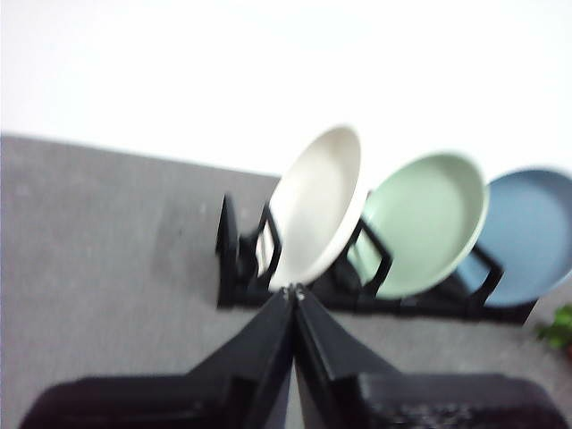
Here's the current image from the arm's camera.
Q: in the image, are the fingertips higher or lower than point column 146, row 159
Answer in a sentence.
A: The fingertips are lower in the image.
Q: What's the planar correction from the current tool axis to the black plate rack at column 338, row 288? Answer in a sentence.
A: The sideways and vertical offset from the gripper's axis to the black plate rack at column 338, row 288 is 0.055 m to the right and 0.182 m down.
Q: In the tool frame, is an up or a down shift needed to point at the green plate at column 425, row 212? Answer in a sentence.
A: In the end effector's frame, pointing straight at the green plate at column 425, row 212 requires the gripper to move down.
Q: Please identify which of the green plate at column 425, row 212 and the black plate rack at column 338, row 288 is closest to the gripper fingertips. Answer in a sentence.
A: Given the green plate and the black plate rack, the closer one to the gripper is the black plate rack.
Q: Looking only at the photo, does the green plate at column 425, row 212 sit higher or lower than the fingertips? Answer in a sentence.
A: The green plate at column 425, row 212 is higher in the photo.
